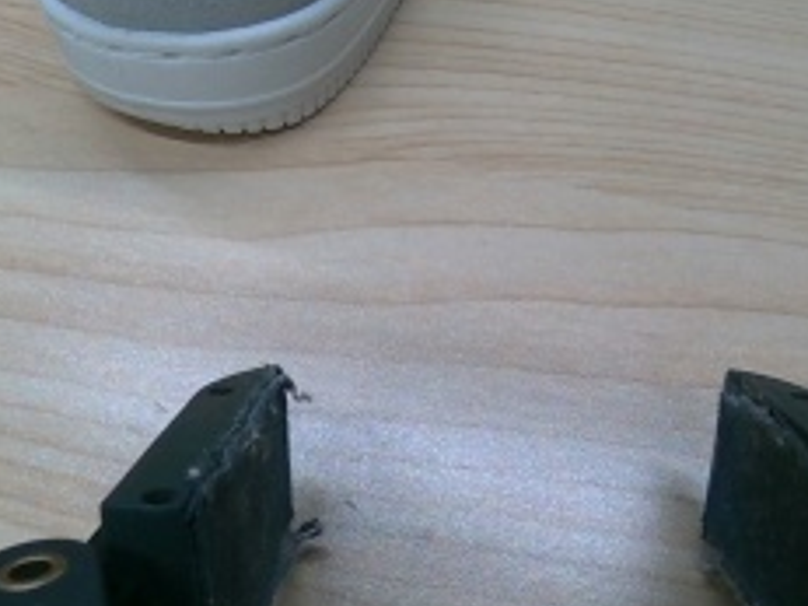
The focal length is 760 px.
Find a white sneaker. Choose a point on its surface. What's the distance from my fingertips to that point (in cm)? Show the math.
Where the fingertips would meet: pixel (499, 457), depth: about 11.2 cm
White sneaker: pixel (222, 57), depth: about 12.5 cm
Ahead = object depth - fingertip depth = 12.5 - 11.2 = 1.3 cm
Right of the fingertips: about -4.5 cm
Down from the fingertips: about -6.5 cm
Total distance = sqrt(ahead^2 + right^2 + down^2) = sqrt(1.3^2 + (-4.5)^2 + (-6.5)^2) = 8.0 cm
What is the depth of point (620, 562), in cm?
10.8
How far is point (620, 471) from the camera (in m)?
0.11
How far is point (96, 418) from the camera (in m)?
0.12
